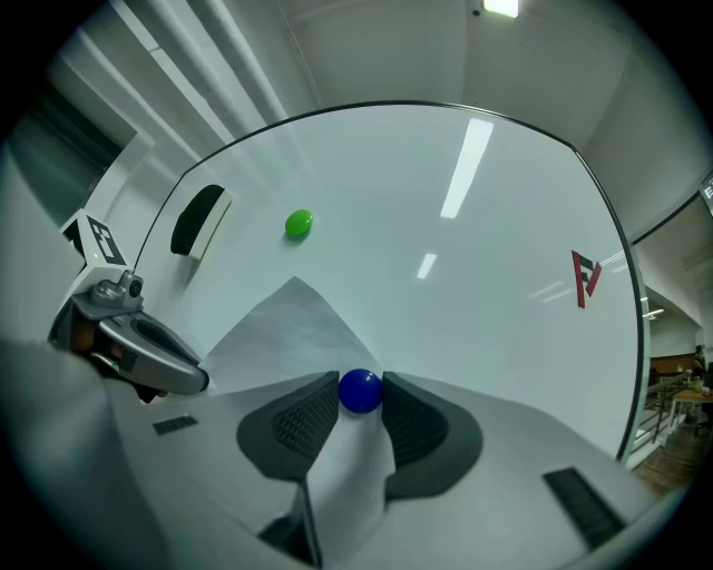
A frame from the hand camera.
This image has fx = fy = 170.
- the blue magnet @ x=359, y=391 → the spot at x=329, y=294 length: 7.3 cm.
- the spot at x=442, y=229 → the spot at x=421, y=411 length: 12.7 cm.
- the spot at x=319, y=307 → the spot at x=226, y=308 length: 10.8 cm.
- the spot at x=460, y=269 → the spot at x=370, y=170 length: 13.8 cm.
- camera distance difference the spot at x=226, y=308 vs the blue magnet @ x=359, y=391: 4.9 cm.
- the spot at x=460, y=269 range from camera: 11.4 cm.
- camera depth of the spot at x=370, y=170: 16.1 cm.
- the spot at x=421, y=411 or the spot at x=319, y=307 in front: The spot at x=421, y=411.
